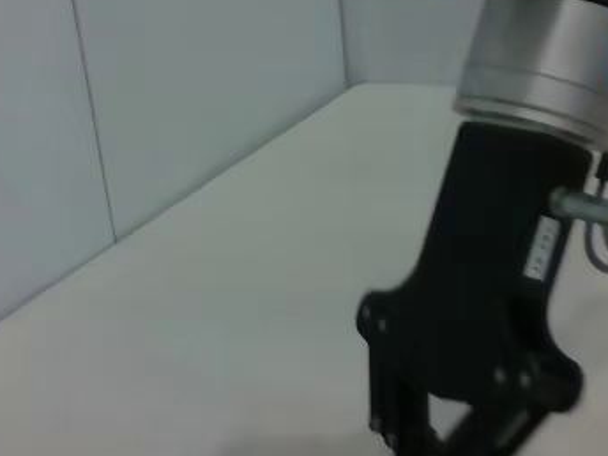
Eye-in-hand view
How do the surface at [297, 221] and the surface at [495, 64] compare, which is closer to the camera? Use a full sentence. Between the surface at [297, 221] and the surface at [495, 64], the one closer to the camera is the surface at [495, 64].
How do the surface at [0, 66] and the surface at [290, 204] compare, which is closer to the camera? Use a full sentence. Between the surface at [0, 66] and the surface at [290, 204], the one closer to the camera is the surface at [0, 66].
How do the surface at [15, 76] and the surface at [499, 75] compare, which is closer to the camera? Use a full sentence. Between the surface at [15, 76] and the surface at [499, 75], the one closer to the camera is the surface at [499, 75].
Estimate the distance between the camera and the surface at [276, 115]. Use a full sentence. Relative to the camera, the surface at [276, 115] sits at a depth of 91.1 centimetres.
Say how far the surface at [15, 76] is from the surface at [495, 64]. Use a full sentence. A string stretched from the surface at [15, 76] to the surface at [495, 64] would measure 35.5 centimetres.
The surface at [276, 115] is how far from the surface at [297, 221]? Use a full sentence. distance from the surface at [297, 221] to the surface at [276, 115] is roughly 19.7 centimetres
